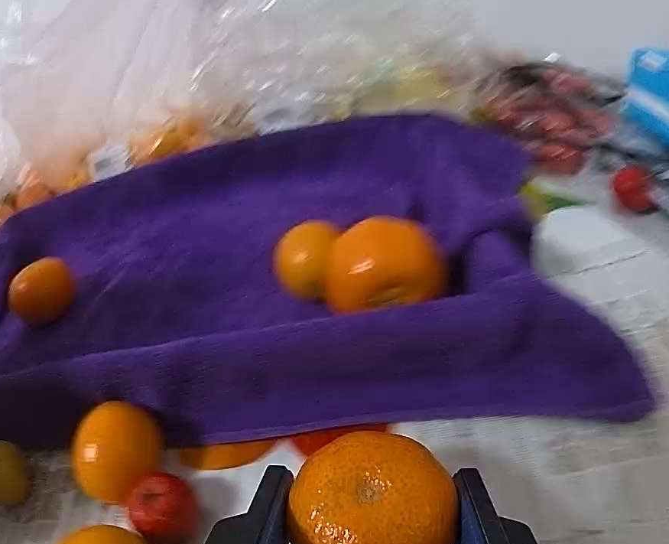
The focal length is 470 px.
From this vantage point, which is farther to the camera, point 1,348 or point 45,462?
point 1,348

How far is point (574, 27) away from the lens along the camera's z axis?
1.341 feet

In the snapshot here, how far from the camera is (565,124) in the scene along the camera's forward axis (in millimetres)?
274

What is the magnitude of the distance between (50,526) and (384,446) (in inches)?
5.48

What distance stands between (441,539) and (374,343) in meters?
0.064

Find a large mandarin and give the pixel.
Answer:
[373,513]

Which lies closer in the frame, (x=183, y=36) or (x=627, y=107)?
(x=627, y=107)

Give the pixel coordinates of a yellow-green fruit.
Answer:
(1, 471)

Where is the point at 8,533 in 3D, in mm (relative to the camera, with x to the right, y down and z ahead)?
(-137, 97, 136)

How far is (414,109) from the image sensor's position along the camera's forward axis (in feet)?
0.986

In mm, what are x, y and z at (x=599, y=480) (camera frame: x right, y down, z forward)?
(81, 61, 117)

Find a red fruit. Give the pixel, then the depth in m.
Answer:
(163,507), 0.121 m

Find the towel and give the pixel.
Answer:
(241, 330)

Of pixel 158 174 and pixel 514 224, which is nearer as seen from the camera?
pixel 514 224

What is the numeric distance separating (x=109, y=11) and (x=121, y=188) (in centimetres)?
13.3

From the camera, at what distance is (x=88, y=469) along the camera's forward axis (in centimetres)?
13.1

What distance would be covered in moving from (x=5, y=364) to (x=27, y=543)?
124 millimetres

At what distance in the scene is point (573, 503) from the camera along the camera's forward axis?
0.113 metres

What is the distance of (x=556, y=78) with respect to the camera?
32.0cm

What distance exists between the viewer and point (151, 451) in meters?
0.140

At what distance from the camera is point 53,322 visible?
0.239m
